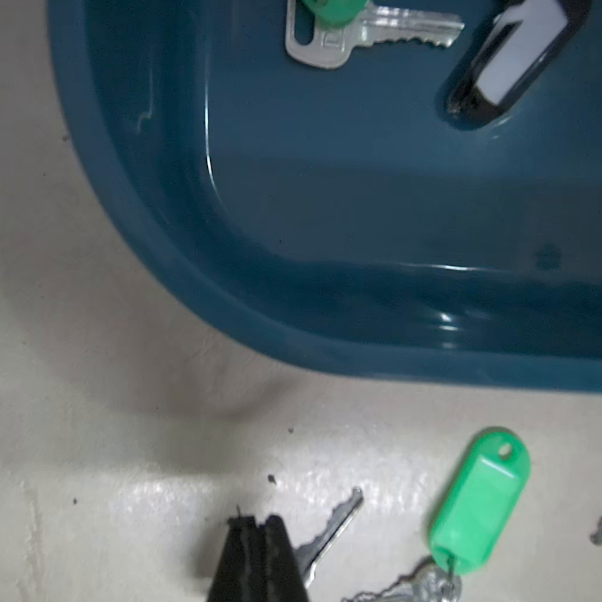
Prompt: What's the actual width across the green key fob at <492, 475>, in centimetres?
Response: About 2.2 cm, judging by the image.

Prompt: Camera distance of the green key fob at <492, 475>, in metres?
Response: It's about 0.131 m away.

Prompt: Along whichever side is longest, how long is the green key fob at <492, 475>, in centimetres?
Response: Probably 4.9 cm.

